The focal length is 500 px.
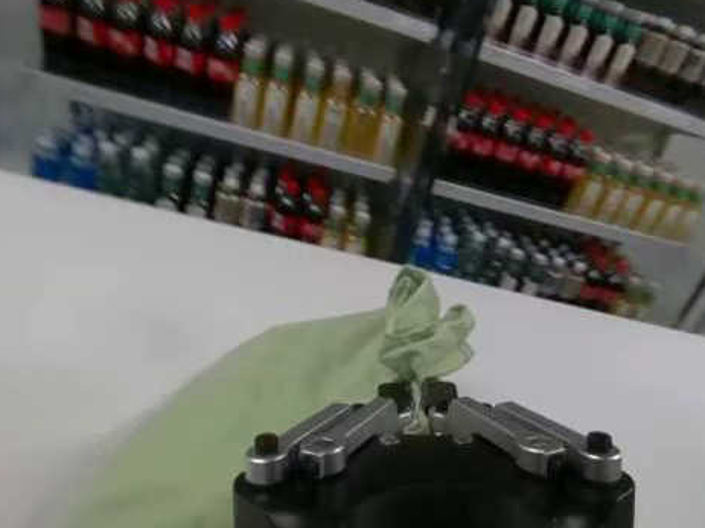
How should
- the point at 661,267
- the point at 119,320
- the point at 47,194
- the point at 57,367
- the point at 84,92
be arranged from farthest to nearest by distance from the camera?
1. the point at 661,267
2. the point at 84,92
3. the point at 47,194
4. the point at 119,320
5. the point at 57,367

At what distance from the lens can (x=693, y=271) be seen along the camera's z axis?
149.1 centimetres

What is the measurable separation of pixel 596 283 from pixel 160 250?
1378mm

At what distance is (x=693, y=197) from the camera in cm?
143.9

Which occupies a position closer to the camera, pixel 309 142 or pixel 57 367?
pixel 57 367

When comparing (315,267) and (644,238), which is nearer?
(315,267)

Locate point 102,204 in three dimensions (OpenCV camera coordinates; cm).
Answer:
(-27.9, -6.6, 58.0)

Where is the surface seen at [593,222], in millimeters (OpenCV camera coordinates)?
(700, -119, 1414)

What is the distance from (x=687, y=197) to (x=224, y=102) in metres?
1.345

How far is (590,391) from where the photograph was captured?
52.6 cm

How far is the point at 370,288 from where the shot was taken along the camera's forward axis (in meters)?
0.587

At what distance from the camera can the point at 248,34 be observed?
1317 millimetres

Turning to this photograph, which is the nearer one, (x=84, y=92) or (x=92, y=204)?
(x=92, y=204)

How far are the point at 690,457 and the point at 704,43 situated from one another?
4.160ft

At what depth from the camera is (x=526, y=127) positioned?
134.4 centimetres

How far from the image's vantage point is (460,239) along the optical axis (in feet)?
4.886

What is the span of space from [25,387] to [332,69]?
3.693 ft

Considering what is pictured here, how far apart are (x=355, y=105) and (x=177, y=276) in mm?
904

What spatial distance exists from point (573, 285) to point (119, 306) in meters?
1.382

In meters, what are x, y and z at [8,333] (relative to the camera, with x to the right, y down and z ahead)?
(-0.251, 0.051, 0.382)

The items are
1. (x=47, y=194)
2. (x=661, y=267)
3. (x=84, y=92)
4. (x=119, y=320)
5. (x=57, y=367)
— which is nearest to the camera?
(x=57, y=367)

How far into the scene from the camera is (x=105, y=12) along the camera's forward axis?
1.151 metres

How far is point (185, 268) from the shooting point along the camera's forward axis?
516 millimetres
